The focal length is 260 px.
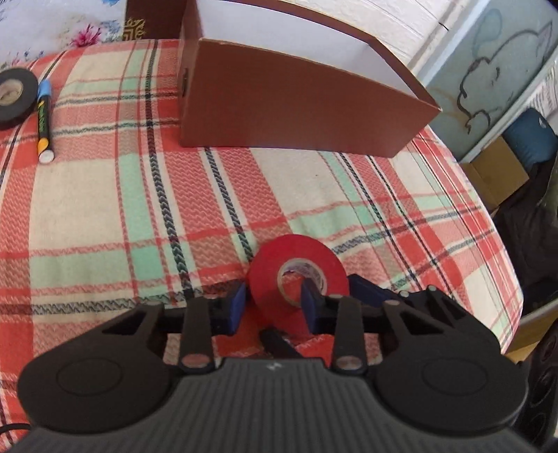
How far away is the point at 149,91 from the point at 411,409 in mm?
312

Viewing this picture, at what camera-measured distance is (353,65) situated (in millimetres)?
352

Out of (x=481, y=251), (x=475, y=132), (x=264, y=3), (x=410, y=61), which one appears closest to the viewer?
(x=264, y=3)

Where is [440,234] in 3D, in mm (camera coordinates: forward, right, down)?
(280, 216, 13)

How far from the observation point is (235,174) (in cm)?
21.4

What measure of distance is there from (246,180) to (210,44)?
0.115 metres

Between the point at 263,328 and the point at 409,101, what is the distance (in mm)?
248

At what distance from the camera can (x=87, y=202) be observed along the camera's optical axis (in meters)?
0.153

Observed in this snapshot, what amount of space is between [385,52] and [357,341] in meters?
0.397

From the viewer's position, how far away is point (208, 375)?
5.4cm

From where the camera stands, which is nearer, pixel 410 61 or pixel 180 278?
pixel 180 278

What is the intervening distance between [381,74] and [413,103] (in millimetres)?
131

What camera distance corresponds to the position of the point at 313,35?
29.5 cm

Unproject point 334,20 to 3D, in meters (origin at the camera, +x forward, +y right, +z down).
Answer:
(0.278, 0.090, -0.292)

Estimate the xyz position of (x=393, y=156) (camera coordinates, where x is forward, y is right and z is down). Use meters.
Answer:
(0.335, 0.174, -0.097)

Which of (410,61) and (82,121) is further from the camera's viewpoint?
(410,61)

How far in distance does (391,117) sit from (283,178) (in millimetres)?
136

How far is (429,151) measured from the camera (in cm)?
39.9

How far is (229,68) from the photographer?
149mm

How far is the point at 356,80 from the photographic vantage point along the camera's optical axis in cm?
18.1

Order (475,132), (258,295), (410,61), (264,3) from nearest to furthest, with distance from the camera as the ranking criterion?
1. (258,295)
2. (264,3)
3. (410,61)
4. (475,132)

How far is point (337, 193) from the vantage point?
0.245 metres
